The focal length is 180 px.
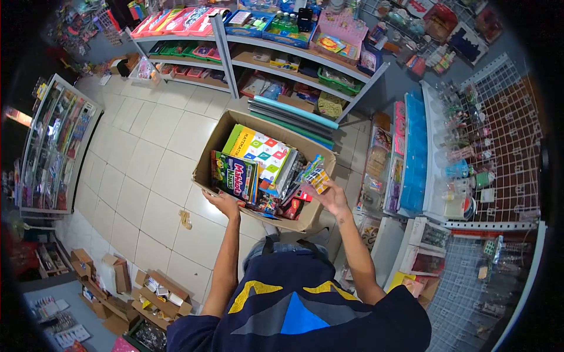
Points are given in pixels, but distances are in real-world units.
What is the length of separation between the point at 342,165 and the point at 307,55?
3.195 ft

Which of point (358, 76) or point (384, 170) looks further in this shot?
point (384, 170)

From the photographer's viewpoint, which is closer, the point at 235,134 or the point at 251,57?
the point at 235,134

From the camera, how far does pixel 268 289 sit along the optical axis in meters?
0.31

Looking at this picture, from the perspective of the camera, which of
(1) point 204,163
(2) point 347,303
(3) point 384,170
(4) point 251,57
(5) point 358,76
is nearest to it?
(2) point 347,303

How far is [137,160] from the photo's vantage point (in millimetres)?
1335

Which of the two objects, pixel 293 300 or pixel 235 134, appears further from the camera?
pixel 235 134

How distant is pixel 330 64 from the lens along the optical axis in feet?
2.63

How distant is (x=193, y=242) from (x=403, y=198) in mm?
1520

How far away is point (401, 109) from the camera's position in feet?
3.37

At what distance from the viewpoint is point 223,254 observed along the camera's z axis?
436 millimetres

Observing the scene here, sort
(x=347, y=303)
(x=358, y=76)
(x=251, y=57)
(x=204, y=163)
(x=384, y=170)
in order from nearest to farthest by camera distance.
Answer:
(x=347, y=303) < (x=204, y=163) < (x=358, y=76) < (x=251, y=57) < (x=384, y=170)

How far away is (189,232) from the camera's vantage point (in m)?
1.30

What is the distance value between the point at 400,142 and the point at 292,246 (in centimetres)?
104.5

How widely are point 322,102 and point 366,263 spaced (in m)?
1.27

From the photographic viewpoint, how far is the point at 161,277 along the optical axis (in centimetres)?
117.6

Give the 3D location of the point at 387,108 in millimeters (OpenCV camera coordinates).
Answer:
(974, -615, 1274)

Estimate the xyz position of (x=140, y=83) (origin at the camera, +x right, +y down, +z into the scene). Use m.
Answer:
(-1.498, -1.060, 1.370)

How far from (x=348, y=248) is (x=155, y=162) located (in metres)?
1.59

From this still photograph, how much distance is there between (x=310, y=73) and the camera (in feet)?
3.41

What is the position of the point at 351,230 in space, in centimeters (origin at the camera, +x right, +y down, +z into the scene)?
(21.1, 14.5, 46.1)

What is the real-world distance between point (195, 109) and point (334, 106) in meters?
1.21

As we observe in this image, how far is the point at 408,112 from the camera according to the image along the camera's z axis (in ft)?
3.06
